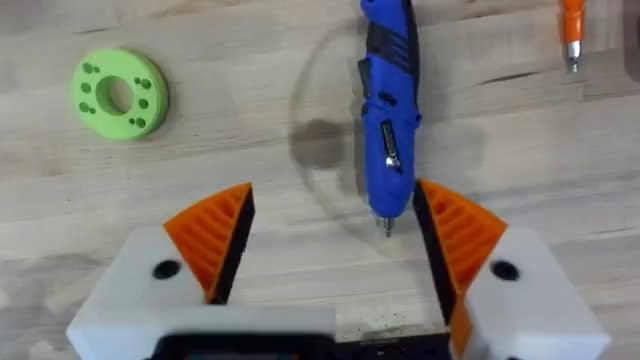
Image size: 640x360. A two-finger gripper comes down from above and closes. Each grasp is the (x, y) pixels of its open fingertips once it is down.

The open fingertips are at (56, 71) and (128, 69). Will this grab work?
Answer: No

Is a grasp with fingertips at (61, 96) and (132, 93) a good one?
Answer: Yes

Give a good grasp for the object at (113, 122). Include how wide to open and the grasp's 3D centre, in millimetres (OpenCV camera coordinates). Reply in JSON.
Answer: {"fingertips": [[108, 39], [121, 92]], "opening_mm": 51, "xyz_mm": [-207, -107, 361]}

